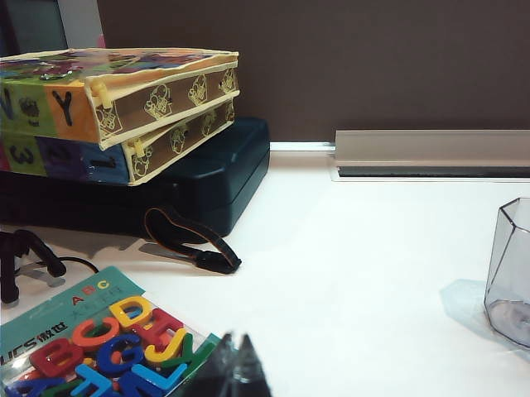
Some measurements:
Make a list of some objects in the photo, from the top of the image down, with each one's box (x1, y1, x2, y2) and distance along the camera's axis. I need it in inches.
- black plastic case: [0, 117, 270, 237]; 16.6 in
- clear glass cup: [484, 198, 530, 347]; 11.7 in
- black wrist strap: [144, 206, 241, 274]; 17.1 in
- black mini tripod: [0, 229, 66, 304]; 15.1 in
- colorful plastic letter pack: [0, 267, 219, 397]; 10.5 in

